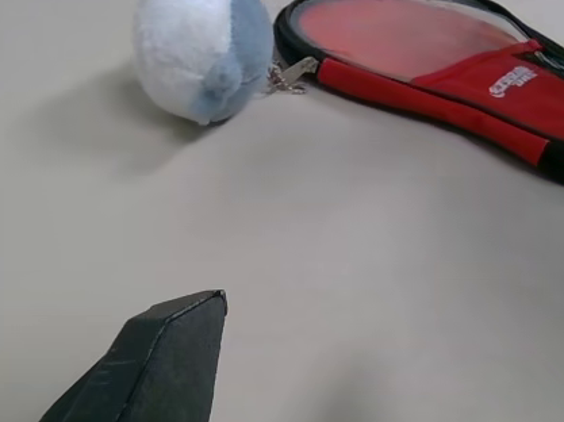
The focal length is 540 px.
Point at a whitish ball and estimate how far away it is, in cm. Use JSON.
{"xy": [202, 38], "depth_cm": 22.8}
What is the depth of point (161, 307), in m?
0.09
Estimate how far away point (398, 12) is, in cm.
38.5
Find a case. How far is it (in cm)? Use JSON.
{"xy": [486, 76], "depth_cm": 30.8}
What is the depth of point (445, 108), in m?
0.29
